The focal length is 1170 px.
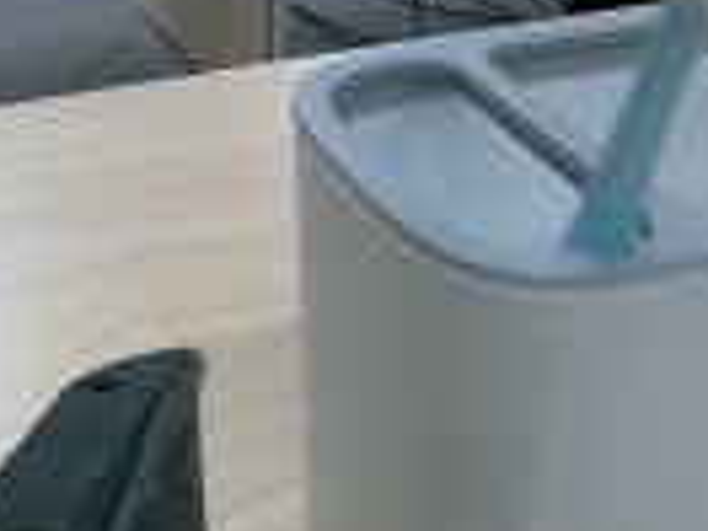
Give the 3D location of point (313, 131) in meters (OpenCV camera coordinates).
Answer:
(-0.006, -0.020, 0.181)

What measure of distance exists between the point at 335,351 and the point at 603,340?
0.051 metres

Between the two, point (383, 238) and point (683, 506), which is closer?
point (383, 238)

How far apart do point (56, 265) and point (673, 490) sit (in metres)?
0.224

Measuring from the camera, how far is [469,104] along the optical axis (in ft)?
0.677

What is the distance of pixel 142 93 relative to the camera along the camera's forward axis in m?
0.458

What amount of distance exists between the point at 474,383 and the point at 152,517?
82 millimetres

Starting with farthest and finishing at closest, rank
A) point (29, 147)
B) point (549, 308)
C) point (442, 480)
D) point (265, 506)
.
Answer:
point (29, 147) > point (265, 506) > point (442, 480) > point (549, 308)

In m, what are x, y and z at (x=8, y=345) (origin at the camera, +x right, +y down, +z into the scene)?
(-0.092, 0.022, 0.316)

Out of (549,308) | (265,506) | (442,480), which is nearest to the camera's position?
(549,308)

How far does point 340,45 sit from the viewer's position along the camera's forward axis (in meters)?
1.975

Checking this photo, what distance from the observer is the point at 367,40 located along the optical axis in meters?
1.989

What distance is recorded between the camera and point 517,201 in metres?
0.201

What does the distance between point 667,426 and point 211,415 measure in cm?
14.9

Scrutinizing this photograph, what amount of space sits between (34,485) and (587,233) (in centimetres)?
10.1

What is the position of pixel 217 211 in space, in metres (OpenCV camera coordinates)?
(-0.044, -0.017, 0.383)

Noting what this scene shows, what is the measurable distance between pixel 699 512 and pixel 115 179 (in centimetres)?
26.2

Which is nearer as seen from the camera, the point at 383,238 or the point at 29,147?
the point at 383,238

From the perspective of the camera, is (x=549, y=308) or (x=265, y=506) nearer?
(x=549, y=308)

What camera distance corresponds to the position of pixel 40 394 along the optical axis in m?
0.300

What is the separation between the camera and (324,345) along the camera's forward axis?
0.196m

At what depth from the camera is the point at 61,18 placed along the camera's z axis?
2.104 metres

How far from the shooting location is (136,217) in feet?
1.246
